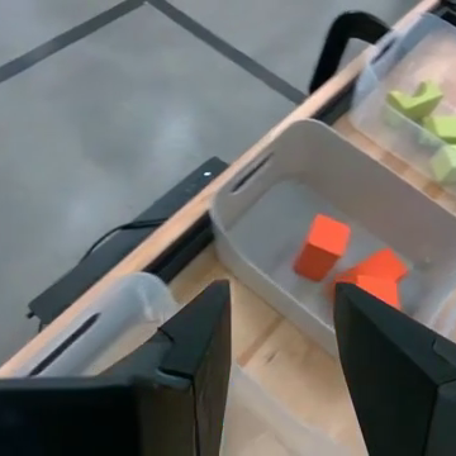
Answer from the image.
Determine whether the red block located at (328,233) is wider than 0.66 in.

yes

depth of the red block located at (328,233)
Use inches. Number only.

13.0

